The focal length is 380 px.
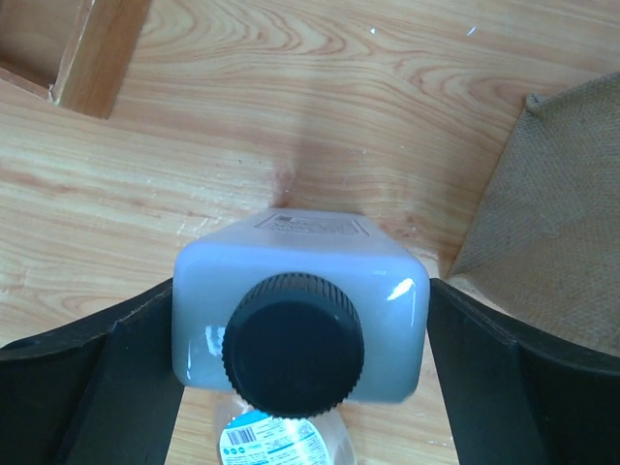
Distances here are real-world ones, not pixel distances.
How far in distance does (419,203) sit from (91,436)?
0.23 m

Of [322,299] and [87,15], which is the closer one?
[322,299]

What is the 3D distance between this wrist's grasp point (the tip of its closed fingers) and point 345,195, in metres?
0.12

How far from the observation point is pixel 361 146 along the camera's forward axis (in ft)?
0.84

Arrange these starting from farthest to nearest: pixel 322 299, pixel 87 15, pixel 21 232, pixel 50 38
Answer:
pixel 21 232
pixel 50 38
pixel 87 15
pixel 322 299

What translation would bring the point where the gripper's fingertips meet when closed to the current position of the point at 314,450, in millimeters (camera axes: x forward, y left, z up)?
(86, 0, -116)

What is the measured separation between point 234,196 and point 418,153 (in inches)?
5.09

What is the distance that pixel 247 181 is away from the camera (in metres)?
0.26

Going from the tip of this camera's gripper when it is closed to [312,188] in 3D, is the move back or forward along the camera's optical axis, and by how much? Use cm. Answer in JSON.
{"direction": "forward", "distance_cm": 11.3}

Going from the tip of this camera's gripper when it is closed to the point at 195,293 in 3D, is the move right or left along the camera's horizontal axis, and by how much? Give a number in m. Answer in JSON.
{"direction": "left", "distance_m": 0.034}

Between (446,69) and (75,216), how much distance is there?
27.7 cm

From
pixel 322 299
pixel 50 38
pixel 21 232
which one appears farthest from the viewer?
pixel 21 232

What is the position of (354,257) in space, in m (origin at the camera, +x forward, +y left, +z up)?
(0.109, -0.011, -0.006)

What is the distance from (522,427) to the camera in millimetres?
78

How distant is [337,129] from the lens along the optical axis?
25.6 cm

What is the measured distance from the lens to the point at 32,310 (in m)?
0.28

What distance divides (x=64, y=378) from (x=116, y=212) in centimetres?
22.7

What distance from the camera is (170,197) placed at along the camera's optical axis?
265mm

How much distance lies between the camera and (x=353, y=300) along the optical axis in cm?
10.6

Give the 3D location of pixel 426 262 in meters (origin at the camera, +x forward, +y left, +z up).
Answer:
(0.266, -0.078, -0.018)

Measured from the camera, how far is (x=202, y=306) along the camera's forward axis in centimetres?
10.7

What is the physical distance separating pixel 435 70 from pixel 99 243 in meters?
0.26

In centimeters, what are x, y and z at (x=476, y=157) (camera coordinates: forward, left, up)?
(25.6, -10.9, 5.3)

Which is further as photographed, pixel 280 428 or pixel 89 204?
pixel 89 204

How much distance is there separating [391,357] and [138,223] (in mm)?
224

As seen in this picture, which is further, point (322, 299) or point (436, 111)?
point (436, 111)

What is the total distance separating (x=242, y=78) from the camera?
253 mm
